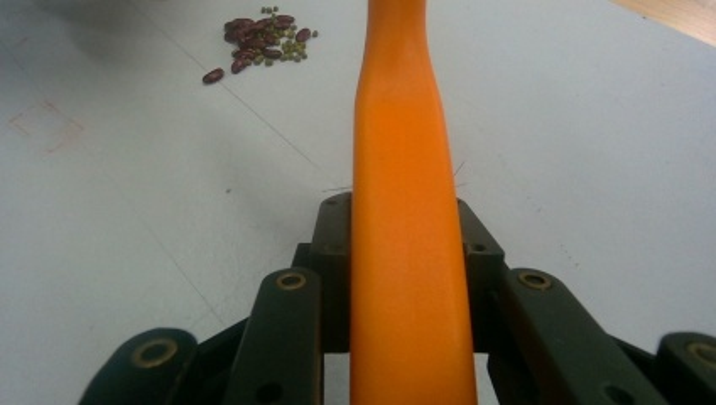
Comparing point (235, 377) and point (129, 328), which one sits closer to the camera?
point (235, 377)

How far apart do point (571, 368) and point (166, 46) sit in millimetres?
311

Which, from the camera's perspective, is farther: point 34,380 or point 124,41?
point 124,41

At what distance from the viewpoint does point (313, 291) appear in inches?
2.74

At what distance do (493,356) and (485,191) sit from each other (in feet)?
0.49

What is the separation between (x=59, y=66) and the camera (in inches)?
10.11

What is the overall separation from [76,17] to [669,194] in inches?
16.97

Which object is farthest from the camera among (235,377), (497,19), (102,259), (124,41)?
(497,19)

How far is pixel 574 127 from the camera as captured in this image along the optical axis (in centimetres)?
24.0

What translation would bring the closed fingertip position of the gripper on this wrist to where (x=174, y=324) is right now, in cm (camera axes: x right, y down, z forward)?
(-9.5, 5.2, 6.0)

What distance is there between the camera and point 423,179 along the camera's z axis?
0.272 feet

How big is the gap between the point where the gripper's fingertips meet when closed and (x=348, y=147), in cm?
12.3

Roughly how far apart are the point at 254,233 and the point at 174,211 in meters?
0.05

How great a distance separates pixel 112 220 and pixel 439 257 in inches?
7.67

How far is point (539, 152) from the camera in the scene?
0.23 metres

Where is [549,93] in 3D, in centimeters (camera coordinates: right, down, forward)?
(13.4, -7.6, 25.5)

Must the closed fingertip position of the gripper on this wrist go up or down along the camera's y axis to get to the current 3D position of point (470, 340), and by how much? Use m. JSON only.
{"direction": "down", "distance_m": 0.019}

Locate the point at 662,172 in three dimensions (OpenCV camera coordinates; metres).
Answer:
(0.186, -0.018, 0.222)

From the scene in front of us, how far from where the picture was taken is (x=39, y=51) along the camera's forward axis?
0.866 feet

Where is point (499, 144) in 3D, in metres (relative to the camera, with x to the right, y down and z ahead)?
(0.090, -0.037, 0.232)

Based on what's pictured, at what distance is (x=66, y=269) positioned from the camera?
184 millimetres

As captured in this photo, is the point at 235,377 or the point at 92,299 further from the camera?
the point at 92,299

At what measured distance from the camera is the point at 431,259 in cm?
7.4

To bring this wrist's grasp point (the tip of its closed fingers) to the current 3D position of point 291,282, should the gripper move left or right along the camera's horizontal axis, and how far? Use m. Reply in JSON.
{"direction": "left", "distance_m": 0.022}

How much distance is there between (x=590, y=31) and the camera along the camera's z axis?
11.47 inches

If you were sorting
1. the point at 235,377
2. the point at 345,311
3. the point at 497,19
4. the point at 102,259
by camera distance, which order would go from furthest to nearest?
the point at 497,19 → the point at 102,259 → the point at 345,311 → the point at 235,377

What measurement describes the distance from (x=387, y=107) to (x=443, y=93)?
17.6 cm
